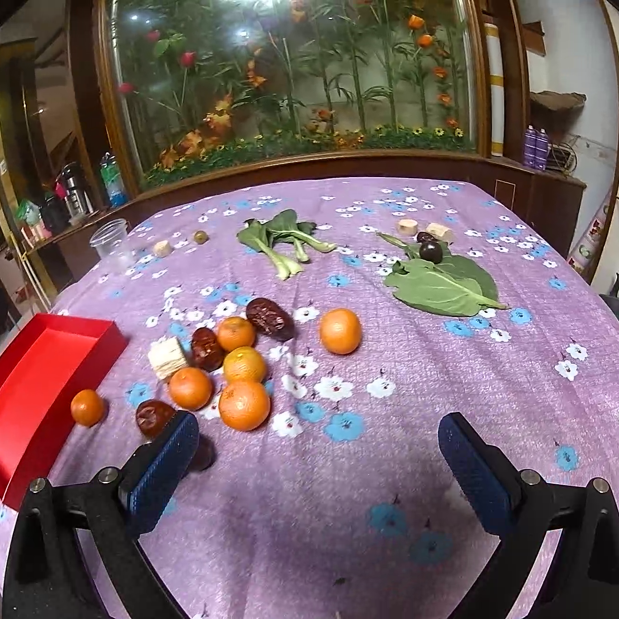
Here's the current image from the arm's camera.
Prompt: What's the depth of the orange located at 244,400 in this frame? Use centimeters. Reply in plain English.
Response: About 17.6 cm from the camera.

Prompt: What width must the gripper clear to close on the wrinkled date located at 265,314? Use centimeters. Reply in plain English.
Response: That'd be about 2.7 cm.

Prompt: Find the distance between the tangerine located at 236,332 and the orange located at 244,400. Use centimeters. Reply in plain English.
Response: 7.8 cm or so.

